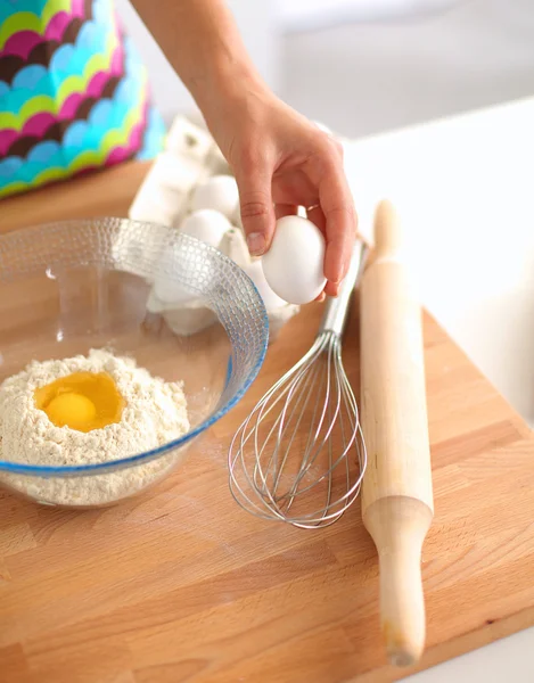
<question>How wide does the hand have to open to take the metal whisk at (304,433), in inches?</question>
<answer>3in</answer>
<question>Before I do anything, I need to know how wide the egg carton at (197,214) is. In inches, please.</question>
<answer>4in</answer>
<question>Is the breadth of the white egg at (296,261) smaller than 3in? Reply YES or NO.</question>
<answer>YES</answer>
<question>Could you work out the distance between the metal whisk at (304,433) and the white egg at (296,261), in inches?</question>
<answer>5in</answer>
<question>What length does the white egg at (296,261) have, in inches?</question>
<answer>2in</answer>
